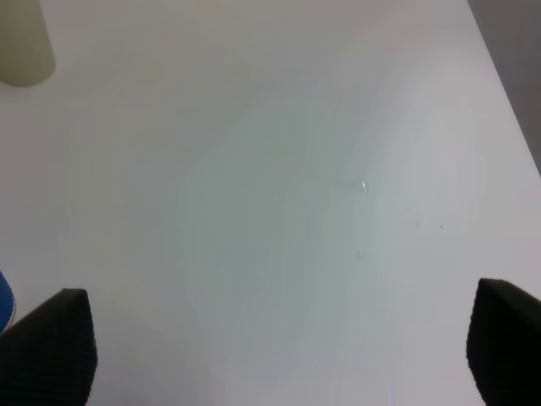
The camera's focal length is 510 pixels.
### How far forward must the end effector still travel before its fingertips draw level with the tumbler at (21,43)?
That'd be 35.8 cm.

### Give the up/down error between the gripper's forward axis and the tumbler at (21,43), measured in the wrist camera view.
Estimate: 3.0 cm up.

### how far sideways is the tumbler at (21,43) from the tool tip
About 20.1 cm to the left, I think.

